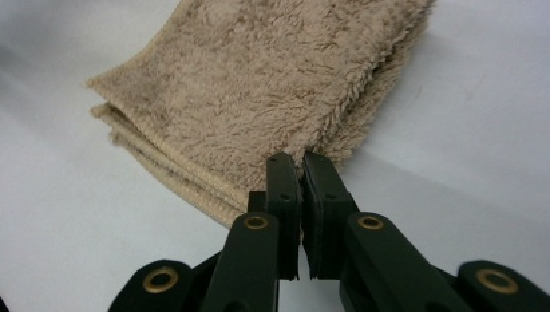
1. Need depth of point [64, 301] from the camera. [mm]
131
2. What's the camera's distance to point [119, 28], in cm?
20.5
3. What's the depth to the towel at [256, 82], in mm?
125
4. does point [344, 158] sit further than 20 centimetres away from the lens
no
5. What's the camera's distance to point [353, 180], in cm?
11.7
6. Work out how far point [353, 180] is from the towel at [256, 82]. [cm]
5.8
